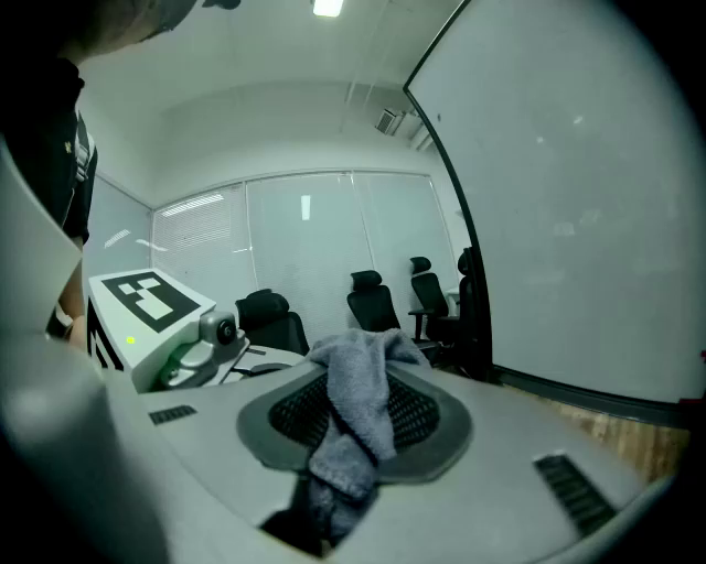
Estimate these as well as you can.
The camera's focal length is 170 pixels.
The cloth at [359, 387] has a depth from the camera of eight centimetres.
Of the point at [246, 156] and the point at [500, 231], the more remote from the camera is the point at [246, 156].
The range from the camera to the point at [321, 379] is eight centimetres.
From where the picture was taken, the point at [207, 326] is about nine centimetres away.
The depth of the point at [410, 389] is seven centimetres.
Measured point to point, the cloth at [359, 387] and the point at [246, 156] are two hundred twenty-six centimetres apart.
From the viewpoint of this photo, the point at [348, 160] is one hundred sixty-eight centimetres away.
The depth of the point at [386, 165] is one hundred eighty centimetres.
